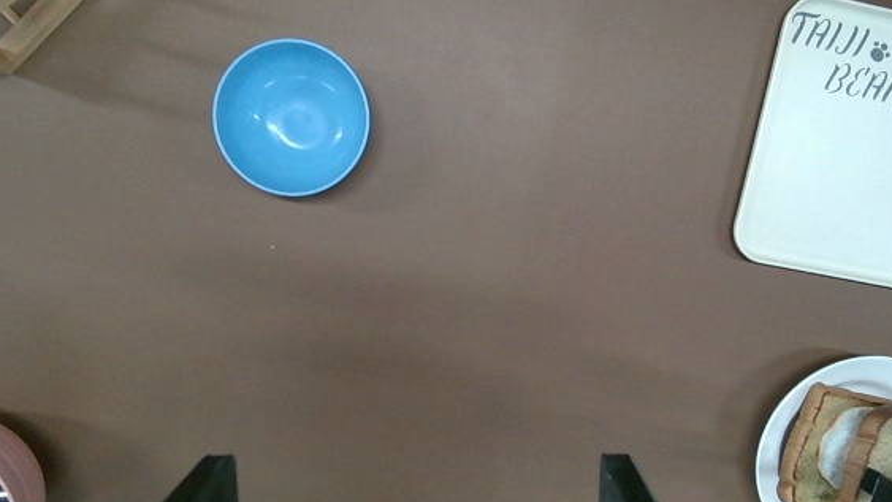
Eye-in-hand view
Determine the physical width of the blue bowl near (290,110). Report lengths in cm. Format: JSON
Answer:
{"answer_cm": 13.4}
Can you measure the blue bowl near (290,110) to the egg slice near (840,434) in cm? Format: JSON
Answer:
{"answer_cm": 61.8}
